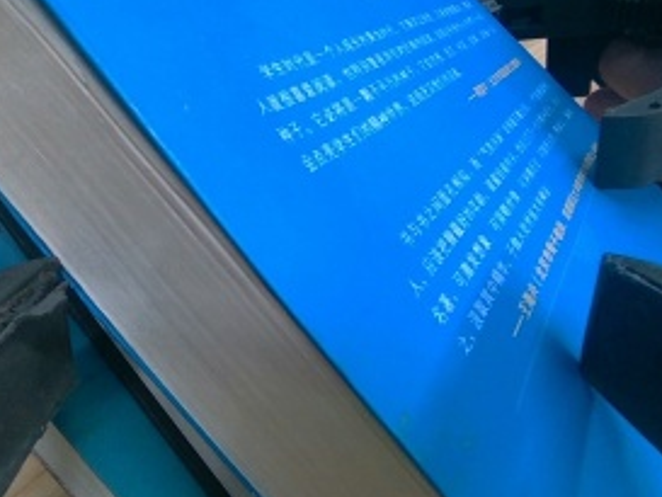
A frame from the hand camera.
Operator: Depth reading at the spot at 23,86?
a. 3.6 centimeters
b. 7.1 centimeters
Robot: b
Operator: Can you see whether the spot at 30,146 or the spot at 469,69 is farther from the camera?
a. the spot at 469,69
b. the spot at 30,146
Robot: a
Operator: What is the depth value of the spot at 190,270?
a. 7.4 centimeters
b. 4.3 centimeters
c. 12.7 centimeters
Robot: a
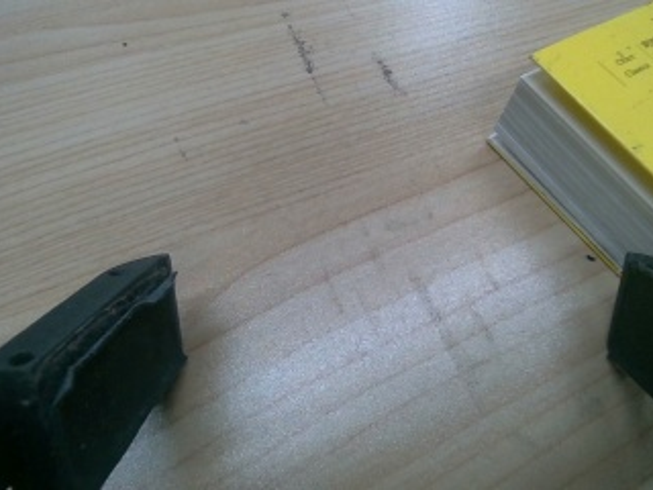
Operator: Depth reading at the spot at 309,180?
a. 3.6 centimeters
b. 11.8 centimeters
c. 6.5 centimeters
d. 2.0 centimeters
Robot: b
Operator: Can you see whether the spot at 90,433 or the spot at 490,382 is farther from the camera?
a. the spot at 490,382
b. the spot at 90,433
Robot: a
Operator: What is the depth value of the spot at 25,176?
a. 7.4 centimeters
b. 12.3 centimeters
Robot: b
